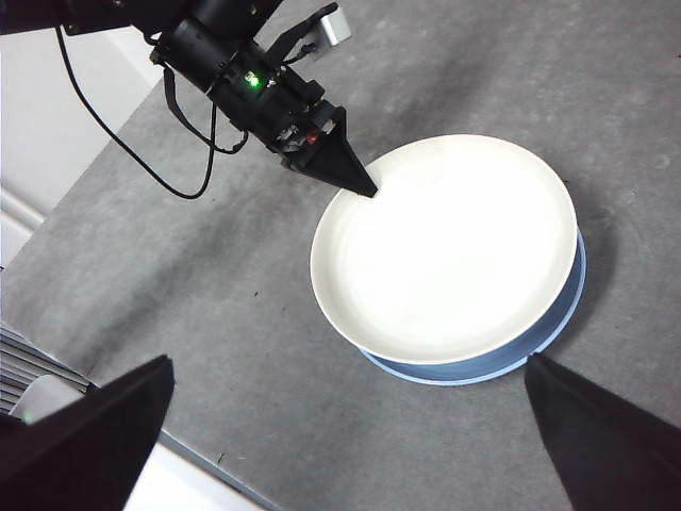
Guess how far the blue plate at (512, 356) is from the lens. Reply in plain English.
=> Roughly 33.1 cm.
